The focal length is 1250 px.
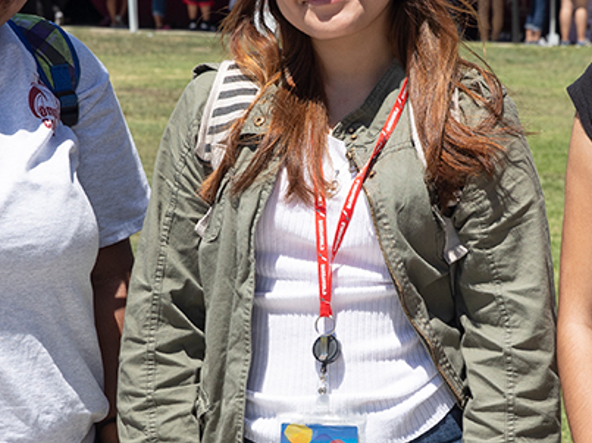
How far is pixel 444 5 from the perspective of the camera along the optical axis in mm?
2271

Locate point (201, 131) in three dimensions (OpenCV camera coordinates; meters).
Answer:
(-0.17, -0.16, 2.25)

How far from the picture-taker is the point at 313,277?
214 cm

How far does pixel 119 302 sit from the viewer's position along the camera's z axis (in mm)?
2384

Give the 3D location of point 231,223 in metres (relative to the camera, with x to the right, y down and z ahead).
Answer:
(-0.11, 0.00, 2.17)

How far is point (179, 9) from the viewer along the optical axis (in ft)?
81.6

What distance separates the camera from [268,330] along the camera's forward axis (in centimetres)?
217

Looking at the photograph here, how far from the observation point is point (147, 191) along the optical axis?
2.44 m

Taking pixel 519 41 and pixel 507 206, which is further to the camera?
pixel 519 41

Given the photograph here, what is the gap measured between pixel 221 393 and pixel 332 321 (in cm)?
24

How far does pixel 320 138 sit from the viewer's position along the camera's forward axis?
2208 mm

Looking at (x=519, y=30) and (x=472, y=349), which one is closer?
(x=472, y=349)

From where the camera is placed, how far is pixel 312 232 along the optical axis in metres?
2.15

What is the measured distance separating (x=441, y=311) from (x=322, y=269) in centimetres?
22

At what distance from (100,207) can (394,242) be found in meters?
0.60

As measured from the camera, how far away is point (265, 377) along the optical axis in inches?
85.3

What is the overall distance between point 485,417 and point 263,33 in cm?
83

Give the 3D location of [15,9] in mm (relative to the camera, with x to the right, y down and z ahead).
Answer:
(-510, -386, 2254)

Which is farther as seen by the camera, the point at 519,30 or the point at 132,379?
the point at 519,30

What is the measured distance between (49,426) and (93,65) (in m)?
0.69

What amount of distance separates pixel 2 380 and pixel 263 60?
0.74 meters
